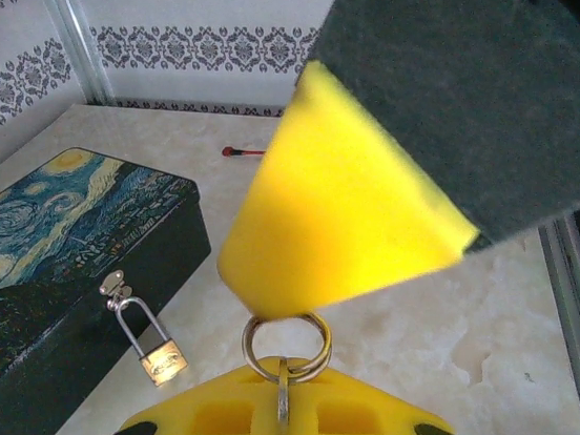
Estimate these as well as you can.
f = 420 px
**Okay, point (216, 56) versus point (101, 274): which one's closer to the camera?
(a) point (216, 56) (b) point (101, 274)**
b

**am i right that point (1, 53) is further from camera than point (405, 116)
(a) No (b) Yes**
b

**From the camera, how far is point (54, 182)?
(a) 4cm (b) 40cm (c) 9cm (d) 19cm**
b

**Could you estimate how far point (221, 349) is from the camera?
(a) 22cm (b) 35cm (c) 91cm (d) 56cm**
b

